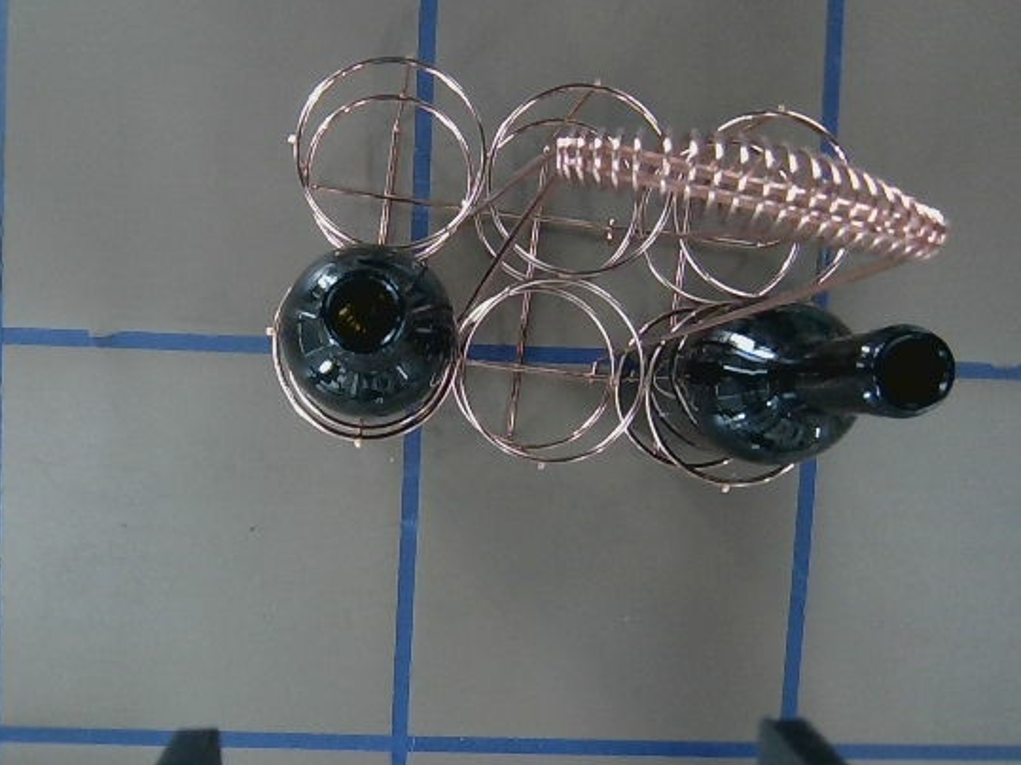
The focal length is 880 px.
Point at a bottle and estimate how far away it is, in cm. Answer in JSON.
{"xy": [775, 385], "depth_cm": 33.4}
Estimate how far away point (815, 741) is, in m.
0.134
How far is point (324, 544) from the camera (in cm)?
51.9
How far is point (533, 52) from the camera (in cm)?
50.2
